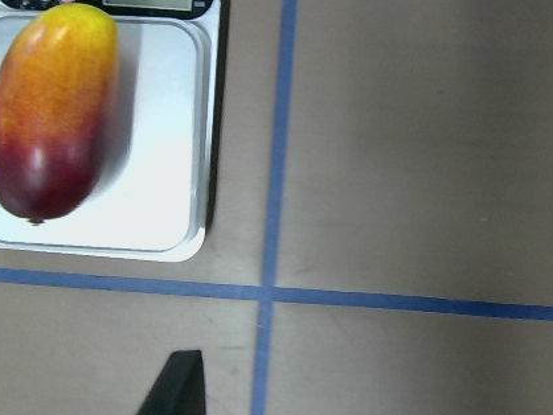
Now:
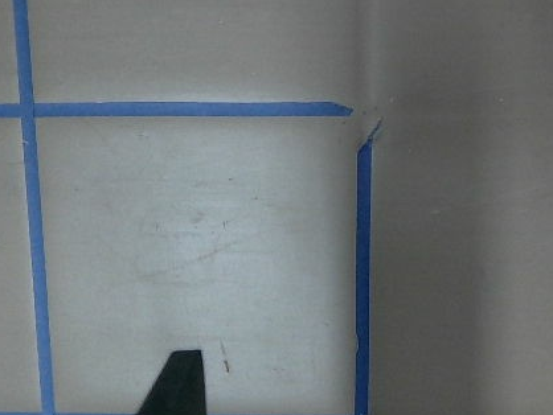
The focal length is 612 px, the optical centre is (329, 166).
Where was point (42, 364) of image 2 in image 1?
out of view
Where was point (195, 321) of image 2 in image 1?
out of view
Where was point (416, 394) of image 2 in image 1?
out of view
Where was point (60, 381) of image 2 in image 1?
out of view
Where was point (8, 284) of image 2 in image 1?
out of view
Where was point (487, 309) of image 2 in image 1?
out of view
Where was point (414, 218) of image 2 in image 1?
out of view
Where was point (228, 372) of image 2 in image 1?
out of view
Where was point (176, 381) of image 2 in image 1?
on the gripper
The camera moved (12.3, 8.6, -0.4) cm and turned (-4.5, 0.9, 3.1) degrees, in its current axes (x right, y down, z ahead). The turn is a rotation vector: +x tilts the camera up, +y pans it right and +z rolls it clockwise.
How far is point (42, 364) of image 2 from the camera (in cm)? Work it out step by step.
Match in image 1: out of view, so can't triangulate
Depth ≈ 46.1 cm
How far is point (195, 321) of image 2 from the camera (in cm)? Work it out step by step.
Match in image 1: out of view, so can't triangulate
Depth ≈ 45.5 cm
